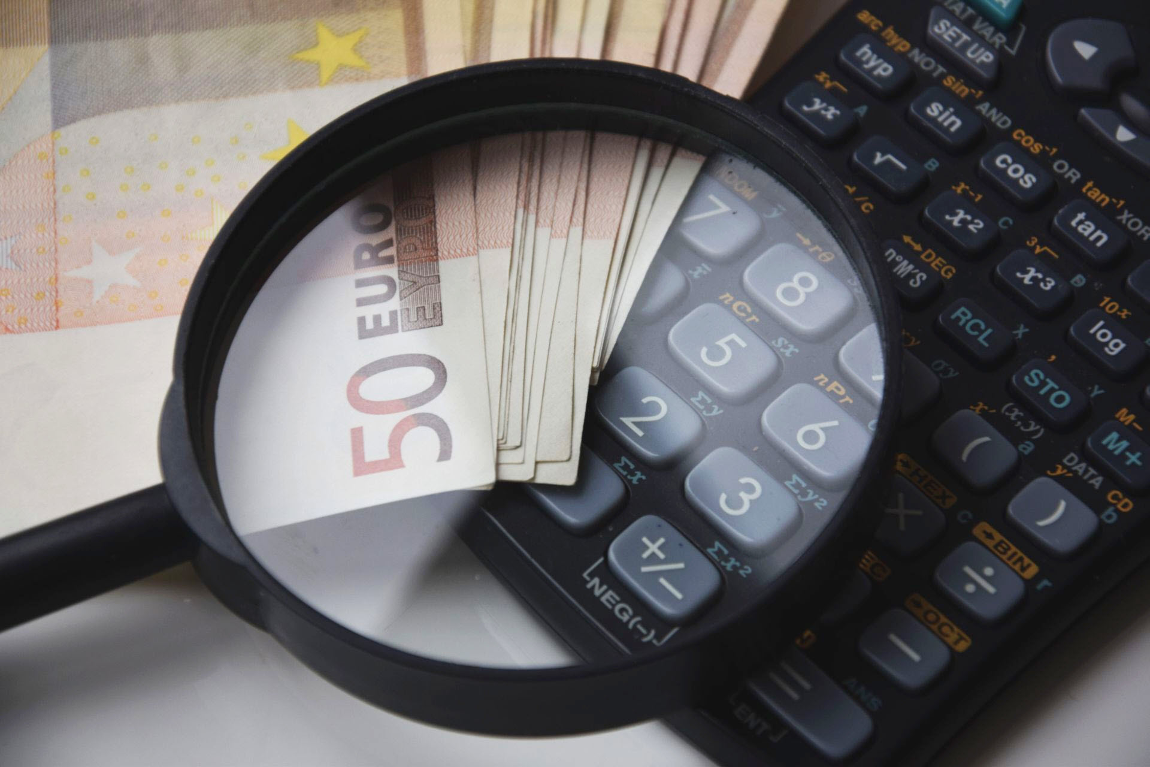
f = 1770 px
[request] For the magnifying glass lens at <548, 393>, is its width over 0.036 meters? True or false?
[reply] True
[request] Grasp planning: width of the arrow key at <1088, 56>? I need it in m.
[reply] 0.010
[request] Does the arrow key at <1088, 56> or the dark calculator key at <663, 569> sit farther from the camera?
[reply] arrow key
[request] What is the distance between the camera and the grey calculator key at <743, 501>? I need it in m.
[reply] 0.176
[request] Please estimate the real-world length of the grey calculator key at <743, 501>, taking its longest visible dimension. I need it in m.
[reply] 0.012
